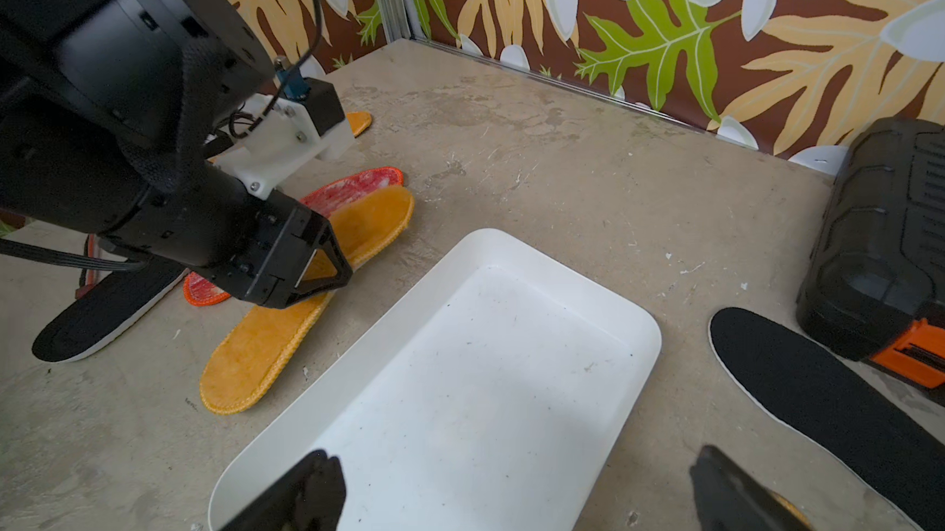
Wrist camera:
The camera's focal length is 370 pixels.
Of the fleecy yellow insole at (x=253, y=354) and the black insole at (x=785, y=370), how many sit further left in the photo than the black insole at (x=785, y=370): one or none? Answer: one
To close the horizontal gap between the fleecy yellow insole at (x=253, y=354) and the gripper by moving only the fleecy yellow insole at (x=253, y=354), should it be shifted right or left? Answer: right
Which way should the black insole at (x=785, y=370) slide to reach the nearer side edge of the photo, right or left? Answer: right
